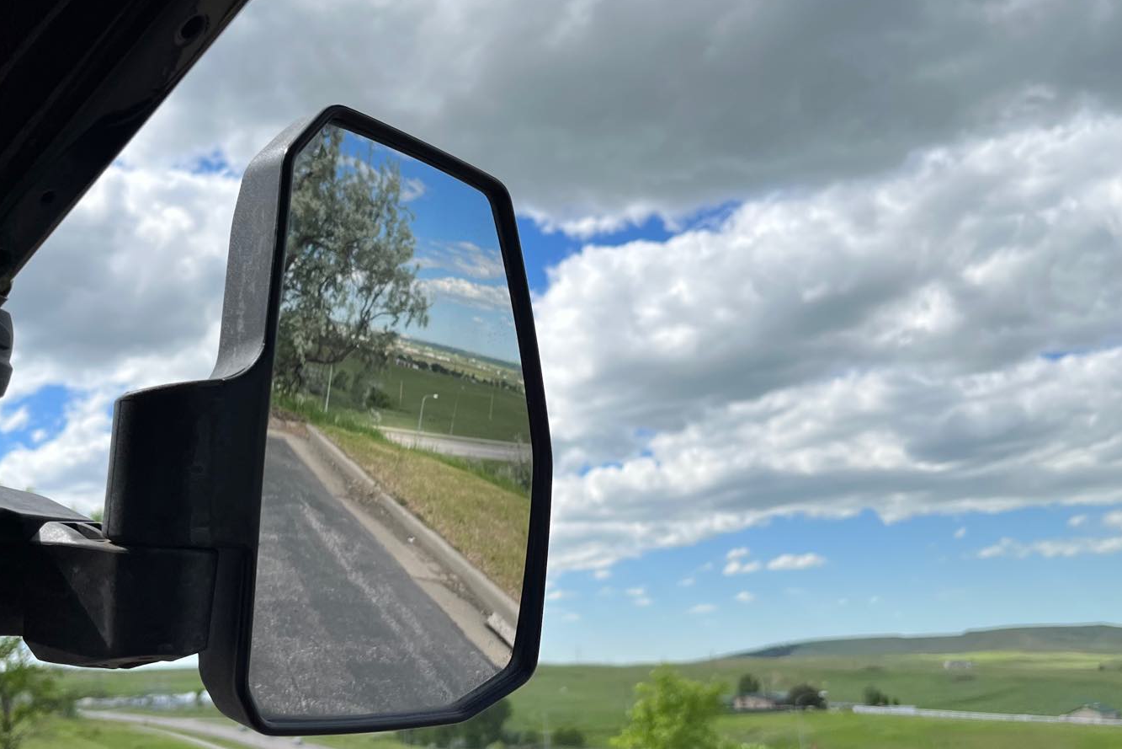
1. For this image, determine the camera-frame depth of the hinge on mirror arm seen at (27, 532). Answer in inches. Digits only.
23.6
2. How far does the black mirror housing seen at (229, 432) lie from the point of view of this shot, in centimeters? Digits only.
53.7
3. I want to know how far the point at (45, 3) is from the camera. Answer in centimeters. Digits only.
72.3
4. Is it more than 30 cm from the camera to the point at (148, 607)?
Yes.
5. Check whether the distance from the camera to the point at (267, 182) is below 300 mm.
No.
